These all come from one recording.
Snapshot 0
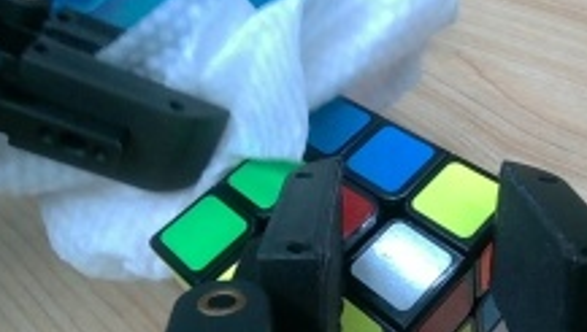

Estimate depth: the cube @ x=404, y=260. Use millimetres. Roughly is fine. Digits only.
90
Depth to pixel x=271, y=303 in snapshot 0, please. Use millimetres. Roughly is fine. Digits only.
71
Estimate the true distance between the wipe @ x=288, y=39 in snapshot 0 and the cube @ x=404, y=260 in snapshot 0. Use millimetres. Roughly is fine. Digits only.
54
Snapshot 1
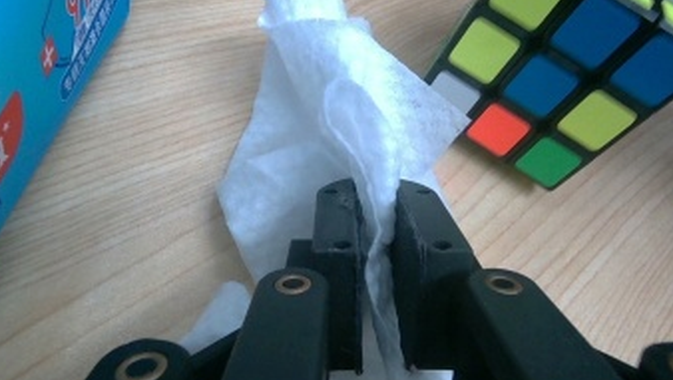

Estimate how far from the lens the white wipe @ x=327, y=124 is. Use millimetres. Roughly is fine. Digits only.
88
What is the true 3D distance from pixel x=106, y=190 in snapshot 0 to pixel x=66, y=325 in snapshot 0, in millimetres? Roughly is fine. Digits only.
72
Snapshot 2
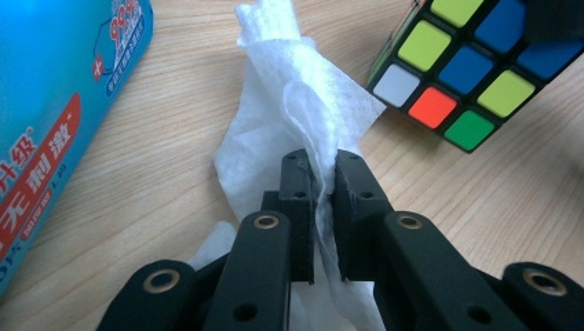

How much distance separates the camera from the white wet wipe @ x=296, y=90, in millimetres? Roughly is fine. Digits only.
88
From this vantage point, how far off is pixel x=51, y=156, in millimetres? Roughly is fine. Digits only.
73
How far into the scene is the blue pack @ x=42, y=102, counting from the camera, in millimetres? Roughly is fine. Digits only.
64
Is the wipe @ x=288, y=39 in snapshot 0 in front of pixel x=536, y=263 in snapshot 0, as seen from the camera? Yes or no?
No.
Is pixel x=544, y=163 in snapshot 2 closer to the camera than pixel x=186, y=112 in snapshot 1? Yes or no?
No.
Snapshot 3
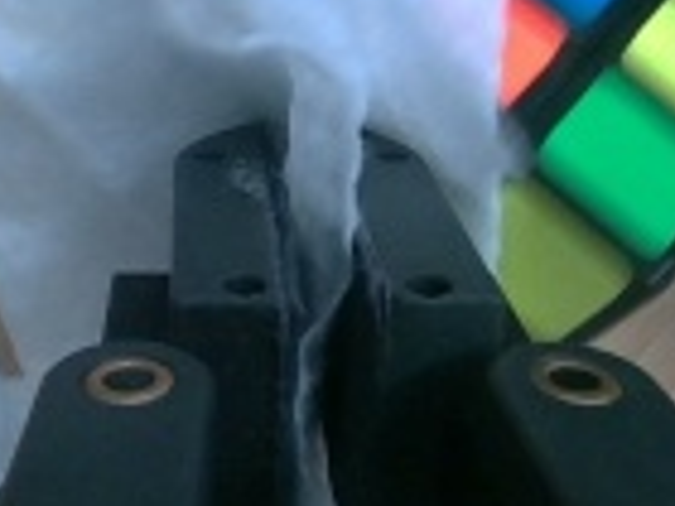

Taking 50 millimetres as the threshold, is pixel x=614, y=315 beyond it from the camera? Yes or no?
Yes.
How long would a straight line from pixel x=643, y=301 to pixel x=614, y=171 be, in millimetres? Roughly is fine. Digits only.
12
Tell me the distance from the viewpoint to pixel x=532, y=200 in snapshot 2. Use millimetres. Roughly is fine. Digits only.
159
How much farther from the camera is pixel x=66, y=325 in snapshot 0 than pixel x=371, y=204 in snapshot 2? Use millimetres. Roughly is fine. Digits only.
121
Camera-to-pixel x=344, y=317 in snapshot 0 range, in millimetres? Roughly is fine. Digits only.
86
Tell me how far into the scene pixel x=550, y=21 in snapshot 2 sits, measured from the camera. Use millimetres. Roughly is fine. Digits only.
96
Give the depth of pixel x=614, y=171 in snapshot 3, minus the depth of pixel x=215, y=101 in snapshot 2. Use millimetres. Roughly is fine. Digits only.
-29
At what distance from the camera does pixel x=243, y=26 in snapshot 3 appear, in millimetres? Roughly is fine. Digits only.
78
